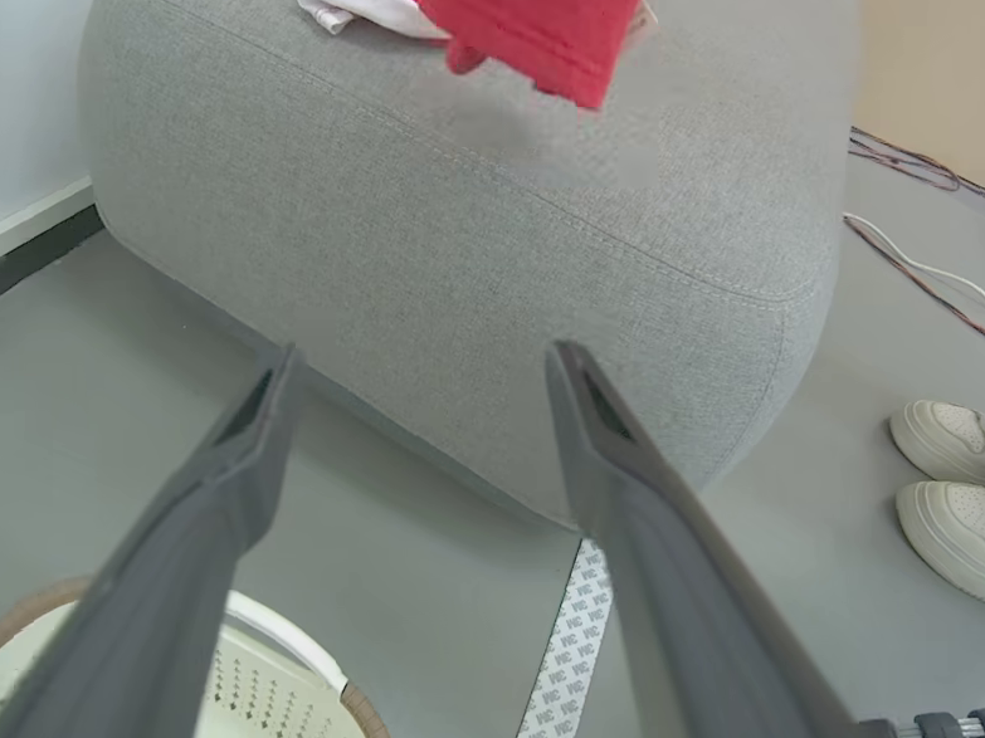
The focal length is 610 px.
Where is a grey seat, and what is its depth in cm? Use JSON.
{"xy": [424, 221], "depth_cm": 38.2}
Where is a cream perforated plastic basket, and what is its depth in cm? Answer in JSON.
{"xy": [291, 718], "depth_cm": 38.8}
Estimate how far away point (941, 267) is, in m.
0.990
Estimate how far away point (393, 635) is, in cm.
49.0
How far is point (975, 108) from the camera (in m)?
1.110
